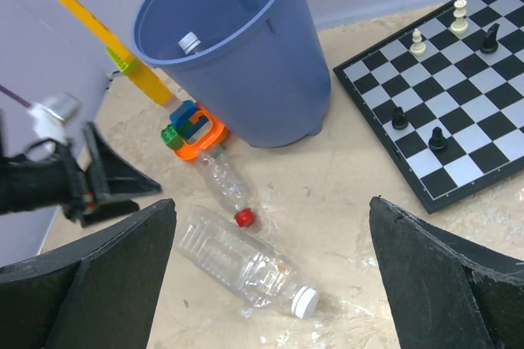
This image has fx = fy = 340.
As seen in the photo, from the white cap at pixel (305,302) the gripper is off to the left.
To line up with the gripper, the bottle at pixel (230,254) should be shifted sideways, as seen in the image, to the right.
